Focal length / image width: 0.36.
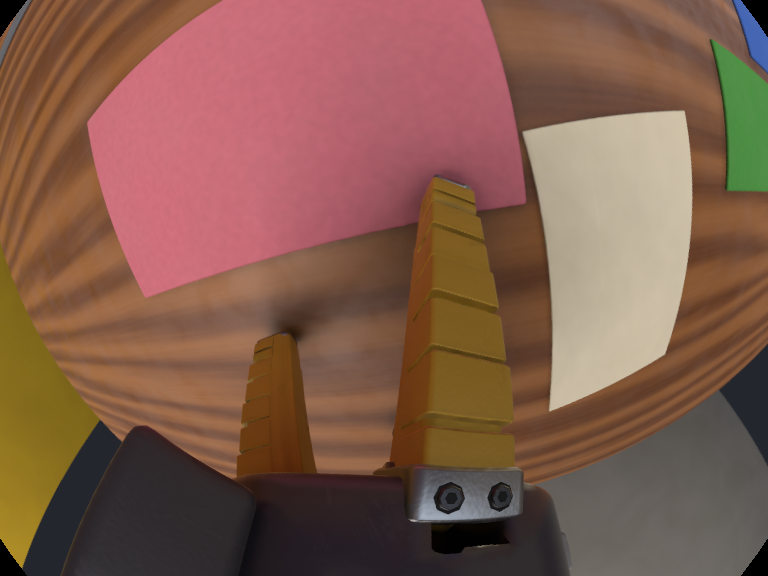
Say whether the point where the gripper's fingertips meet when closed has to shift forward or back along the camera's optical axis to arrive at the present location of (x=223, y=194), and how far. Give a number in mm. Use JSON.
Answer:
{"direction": "back", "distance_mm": 29}

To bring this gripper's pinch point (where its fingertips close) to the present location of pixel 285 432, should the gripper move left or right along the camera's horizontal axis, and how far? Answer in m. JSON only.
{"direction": "left", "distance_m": 0.039}

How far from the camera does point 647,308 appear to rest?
0.130 m

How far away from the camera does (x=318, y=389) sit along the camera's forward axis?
17.4 cm

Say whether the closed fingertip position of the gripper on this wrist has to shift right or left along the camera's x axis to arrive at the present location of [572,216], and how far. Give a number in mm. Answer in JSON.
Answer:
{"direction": "right", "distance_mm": 86}

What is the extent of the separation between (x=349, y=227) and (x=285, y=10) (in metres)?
0.107

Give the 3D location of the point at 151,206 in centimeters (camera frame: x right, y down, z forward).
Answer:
(-13.2, -4.6, 11.3)

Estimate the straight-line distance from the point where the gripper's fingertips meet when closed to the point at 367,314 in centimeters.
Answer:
1.4

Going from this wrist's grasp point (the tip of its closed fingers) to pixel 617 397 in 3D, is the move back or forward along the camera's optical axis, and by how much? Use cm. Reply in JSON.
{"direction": "forward", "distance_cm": 3.7}

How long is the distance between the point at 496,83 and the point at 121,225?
222mm

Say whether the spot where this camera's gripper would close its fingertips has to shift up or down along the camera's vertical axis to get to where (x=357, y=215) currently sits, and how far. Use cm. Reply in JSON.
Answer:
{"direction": "up", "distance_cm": 4.9}

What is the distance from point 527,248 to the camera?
12.1 cm

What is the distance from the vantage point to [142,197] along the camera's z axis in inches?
4.34

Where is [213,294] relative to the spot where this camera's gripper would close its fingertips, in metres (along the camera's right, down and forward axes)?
(-0.106, -0.015, 0.003)

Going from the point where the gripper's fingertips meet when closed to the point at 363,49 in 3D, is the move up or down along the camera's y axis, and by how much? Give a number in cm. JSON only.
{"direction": "up", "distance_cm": 11.2}

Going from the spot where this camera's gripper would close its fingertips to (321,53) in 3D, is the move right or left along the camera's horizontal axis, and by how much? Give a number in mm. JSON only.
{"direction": "left", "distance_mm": 30}

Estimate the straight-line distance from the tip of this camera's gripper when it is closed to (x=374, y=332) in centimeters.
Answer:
1.4

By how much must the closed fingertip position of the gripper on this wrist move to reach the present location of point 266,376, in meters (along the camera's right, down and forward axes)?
(-0.057, 0.021, -0.028)

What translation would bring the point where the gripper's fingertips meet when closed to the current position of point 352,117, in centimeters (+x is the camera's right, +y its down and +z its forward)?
(-1.7, -8.6, -4.5)

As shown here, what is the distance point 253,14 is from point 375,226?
11.9 centimetres
